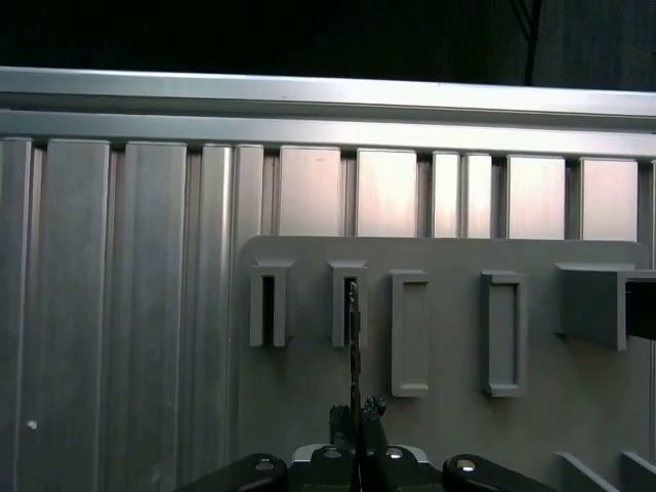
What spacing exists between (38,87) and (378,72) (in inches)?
38.64

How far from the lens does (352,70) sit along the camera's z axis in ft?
3.475

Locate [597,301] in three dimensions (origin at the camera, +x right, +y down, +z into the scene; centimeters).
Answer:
(12.2, 2.3, 18.1)

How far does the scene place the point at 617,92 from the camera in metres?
0.217

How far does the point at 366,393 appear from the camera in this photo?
0.201 metres

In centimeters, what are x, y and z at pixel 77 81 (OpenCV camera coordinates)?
(-12.8, -8.8, 20.7)

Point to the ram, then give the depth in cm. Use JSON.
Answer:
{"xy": [354, 338], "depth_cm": 15.8}

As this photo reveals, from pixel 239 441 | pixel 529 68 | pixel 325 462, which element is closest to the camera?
pixel 325 462

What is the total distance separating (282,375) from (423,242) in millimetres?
97

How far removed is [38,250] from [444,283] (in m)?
0.207

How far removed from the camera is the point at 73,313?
20.5 centimetres

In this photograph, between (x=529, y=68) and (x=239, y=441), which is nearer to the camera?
(x=239, y=441)

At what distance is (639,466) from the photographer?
19.6cm

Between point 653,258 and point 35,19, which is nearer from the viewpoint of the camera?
point 653,258

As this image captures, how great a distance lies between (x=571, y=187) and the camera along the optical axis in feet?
0.715

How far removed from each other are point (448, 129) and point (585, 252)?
0.315 feet

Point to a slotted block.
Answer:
(349, 302)

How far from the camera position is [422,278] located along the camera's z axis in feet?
0.637

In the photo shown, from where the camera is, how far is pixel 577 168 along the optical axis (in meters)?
0.218
